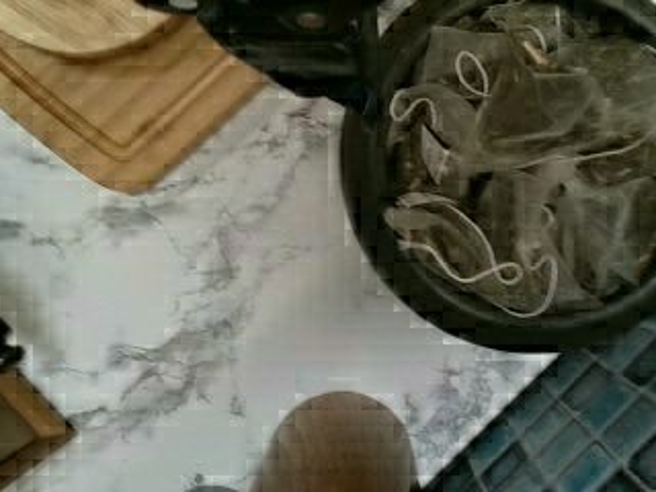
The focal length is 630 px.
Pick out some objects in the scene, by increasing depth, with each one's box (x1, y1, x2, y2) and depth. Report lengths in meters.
- mesh tea bag: [383, 193, 523, 293]; 0.232 m
- mesh tea bag: [469, 47, 599, 172]; 0.234 m
- mesh tea bag: [389, 84, 476, 184]; 0.238 m
- mesh tea bag: [414, 27, 508, 98]; 0.238 m
- mesh tea bag: [476, 170, 601, 314]; 0.250 m

